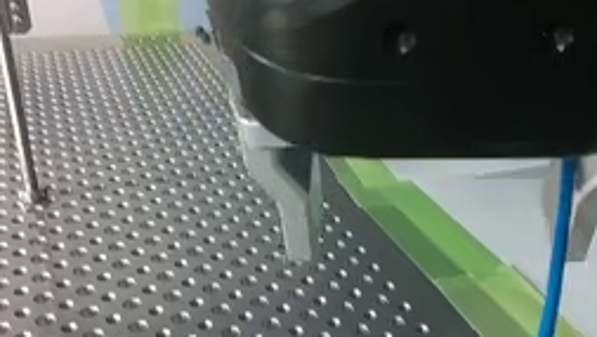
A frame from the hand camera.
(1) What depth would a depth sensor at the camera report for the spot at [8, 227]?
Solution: 44.4 centimeters
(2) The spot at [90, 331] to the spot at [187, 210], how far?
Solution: 12.7 centimeters
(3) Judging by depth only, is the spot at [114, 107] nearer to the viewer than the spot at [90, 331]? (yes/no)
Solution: no
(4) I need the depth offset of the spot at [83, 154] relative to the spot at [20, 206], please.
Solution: 7.3 centimeters
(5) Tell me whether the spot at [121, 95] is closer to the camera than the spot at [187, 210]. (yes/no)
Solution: no
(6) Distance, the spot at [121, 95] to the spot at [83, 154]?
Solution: 12.9 centimeters
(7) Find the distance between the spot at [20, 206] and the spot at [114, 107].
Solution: 18.2 centimeters
